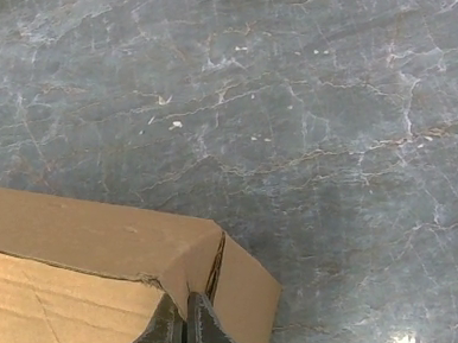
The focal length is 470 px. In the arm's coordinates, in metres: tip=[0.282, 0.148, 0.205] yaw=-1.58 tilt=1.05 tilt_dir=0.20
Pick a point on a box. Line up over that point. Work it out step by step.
Box: pixel (48, 281)
Going straight down, the gripper lands at: (280, 304)
Gap right in the image ~ -0.055 m
Gap up in the image ~ 0.007 m
Image right, in the arm's axes = (cos(yaw), sin(yaw)) = (cos(-1.58), sin(-1.58)) = (-0.009, -1.000)
Image up, in the arm's axes = (-sin(yaw), cos(yaw)) = (1.000, -0.009)
Move = gap right * image right + gap up * image up = -0.055 * (-0.009, -1.000) + 0.007 * (1.000, -0.009) = (0.007, 0.055) m
New position = tip + move = (0.282, 0.148) + (0.007, 0.055) = (0.289, 0.203) m
Length of the move = sqrt(0.007**2 + 0.055**2) = 0.055 m
Lined up to begin with (within 0.02 m)? 0.055 >= 0.02, so no
